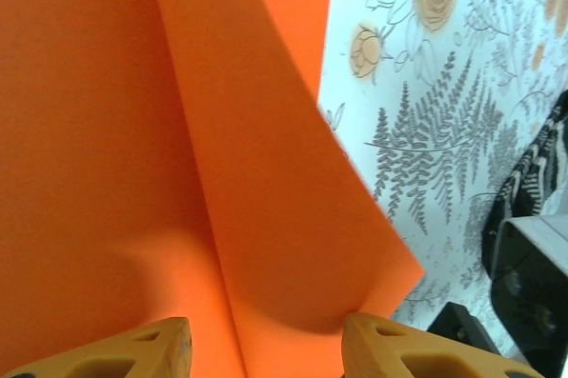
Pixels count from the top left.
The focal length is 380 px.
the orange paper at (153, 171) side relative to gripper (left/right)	left
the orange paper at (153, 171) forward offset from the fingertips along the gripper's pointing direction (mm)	15
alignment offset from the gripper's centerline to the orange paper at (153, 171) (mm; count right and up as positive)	-28, 37
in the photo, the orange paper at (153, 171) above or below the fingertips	above
